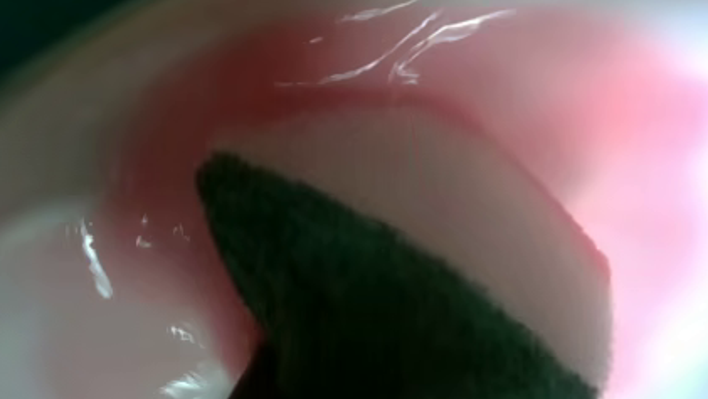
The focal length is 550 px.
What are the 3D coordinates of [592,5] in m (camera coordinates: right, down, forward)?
(0.031, -0.025, 0.074)

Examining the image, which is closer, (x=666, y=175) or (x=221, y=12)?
(x=221, y=12)

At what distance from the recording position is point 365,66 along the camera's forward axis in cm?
7.5

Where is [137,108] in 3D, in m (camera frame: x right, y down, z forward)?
(-0.030, -0.013, 0.074)

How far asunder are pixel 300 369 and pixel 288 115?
3.6 centimetres

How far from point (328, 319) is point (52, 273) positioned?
4.6 centimetres

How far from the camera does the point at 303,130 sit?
78mm

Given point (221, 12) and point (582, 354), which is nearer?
point (221, 12)

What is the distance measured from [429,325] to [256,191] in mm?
33

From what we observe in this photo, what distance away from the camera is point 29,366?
3.57 inches

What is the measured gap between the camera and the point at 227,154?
79mm

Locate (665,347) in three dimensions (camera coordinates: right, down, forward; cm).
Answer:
(5.7, 2.7, 10.6)

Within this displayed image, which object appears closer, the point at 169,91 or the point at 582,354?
the point at 169,91

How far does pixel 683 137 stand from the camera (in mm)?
85

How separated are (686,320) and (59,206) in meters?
0.109

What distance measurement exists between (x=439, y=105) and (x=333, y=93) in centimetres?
1.5

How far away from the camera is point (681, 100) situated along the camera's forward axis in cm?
8.2

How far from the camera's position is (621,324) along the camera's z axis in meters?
0.103

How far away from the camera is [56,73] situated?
68 millimetres

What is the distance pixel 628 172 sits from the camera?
87 millimetres
